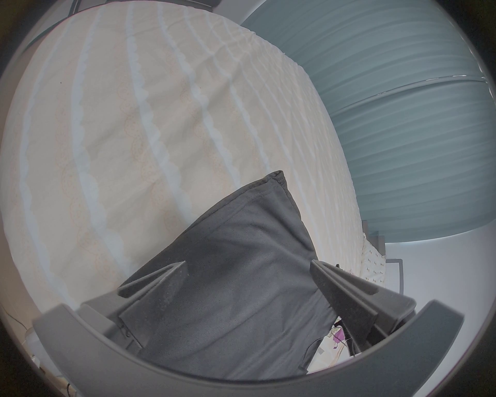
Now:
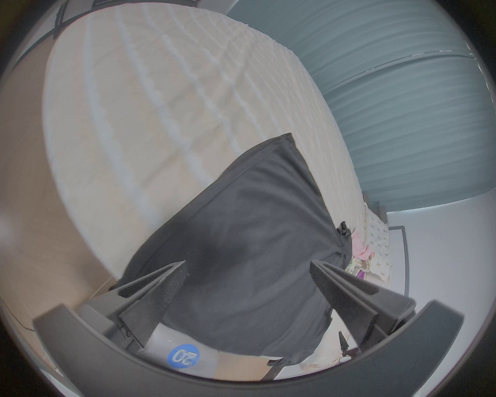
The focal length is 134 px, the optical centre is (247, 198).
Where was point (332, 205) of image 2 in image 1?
[327, 254]
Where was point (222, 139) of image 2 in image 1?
[165, 201]
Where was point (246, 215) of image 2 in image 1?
[193, 309]
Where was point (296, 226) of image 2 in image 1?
[271, 301]
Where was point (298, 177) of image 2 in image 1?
[286, 237]
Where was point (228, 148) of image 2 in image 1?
[173, 215]
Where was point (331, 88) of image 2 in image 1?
[340, 111]
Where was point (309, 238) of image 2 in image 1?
[289, 307]
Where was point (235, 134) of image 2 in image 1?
[189, 188]
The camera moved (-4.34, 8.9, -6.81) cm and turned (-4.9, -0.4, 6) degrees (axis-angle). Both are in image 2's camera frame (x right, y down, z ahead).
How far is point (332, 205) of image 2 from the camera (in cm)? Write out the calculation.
In image 1: (327, 254)
Lens distortion: too large to triangulate
Depth ≈ 43.6 cm
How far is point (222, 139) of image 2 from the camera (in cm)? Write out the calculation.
In image 1: (165, 201)
Lens distortion: too large to triangulate
Depth ≈ 18.8 cm
